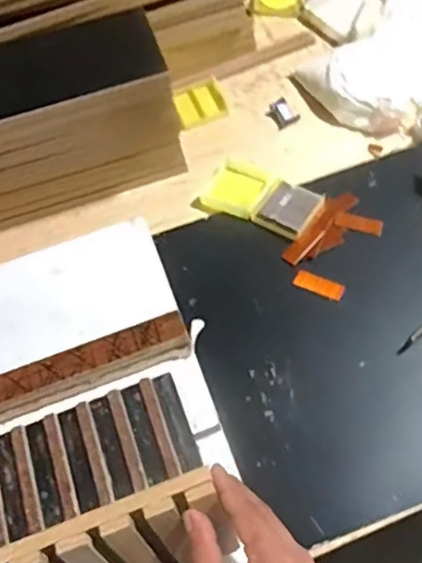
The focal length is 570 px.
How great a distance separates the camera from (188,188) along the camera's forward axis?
0.707 m

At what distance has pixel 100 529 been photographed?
37.9cm

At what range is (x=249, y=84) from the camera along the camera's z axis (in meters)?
0.789

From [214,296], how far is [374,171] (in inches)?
9.57

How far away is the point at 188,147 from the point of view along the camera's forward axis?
0.749 metres

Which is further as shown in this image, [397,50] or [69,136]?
[397,50]

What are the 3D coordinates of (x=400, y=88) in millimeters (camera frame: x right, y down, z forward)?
(243, -245, 733)

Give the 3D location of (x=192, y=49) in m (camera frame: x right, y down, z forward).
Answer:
(-0.021, -0.297, 0.765)

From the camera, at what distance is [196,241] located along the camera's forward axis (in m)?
0.653

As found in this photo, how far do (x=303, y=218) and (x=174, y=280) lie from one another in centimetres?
16.0

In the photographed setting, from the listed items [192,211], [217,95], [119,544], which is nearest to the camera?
[119,544]

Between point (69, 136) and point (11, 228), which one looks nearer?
point (69, 136)

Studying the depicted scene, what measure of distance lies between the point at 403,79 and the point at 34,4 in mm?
447

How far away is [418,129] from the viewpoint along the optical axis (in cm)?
69.0

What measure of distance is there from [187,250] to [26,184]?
0.627 feet

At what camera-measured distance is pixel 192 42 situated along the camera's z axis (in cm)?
75.4

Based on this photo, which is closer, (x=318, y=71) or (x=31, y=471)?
(x=31, y=471)

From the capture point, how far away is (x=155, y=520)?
1.254 ft

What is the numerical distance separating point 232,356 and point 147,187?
241 millimetres

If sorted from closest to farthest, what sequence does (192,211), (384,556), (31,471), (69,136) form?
(31,471) < (69,136) < (192,211) < (384,556)

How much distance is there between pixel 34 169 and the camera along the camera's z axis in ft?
2.109

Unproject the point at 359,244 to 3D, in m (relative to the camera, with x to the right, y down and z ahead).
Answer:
(0.165, -0.041, 0.627)

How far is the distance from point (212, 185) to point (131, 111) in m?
0.132
